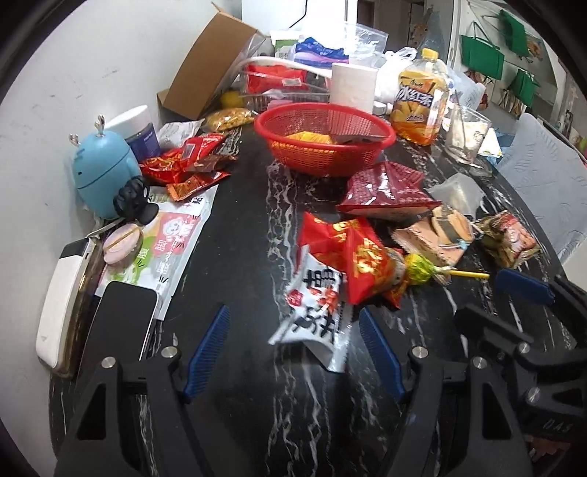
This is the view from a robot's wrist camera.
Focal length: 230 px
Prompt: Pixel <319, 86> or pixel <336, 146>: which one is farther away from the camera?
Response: Pixel <319, 86>.

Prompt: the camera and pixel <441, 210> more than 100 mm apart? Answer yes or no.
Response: Yes.

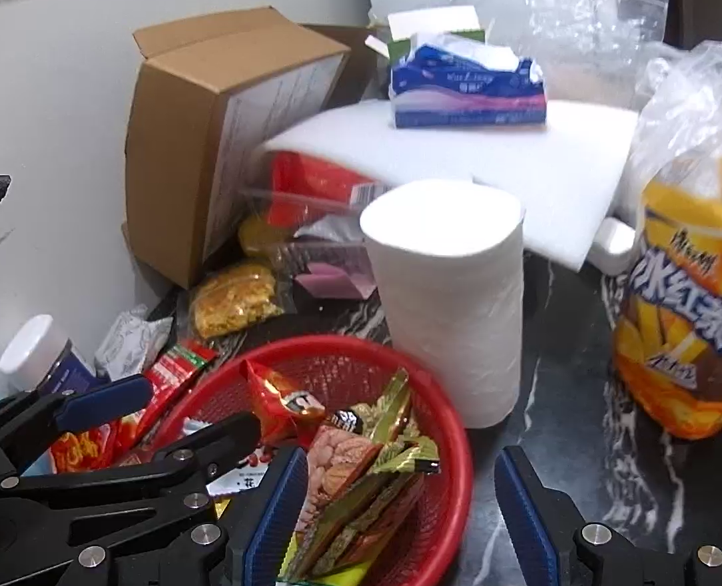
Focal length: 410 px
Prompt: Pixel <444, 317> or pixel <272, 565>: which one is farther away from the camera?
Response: Pixel <444, 317>.

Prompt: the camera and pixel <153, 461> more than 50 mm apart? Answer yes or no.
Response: Yes.

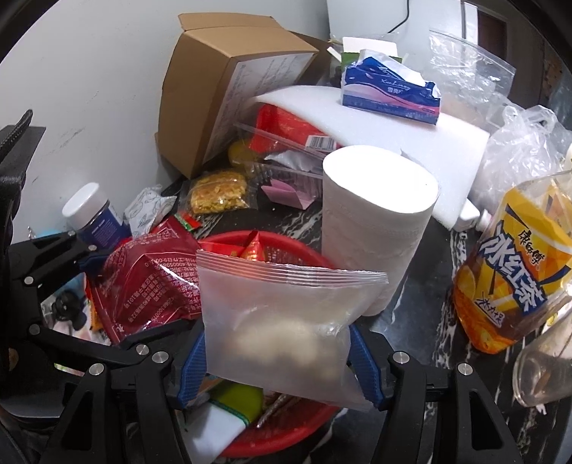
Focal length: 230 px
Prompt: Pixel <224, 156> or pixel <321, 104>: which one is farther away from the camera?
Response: Pixel <224, 156>.

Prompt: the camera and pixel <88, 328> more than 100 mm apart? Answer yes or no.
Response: Yes.

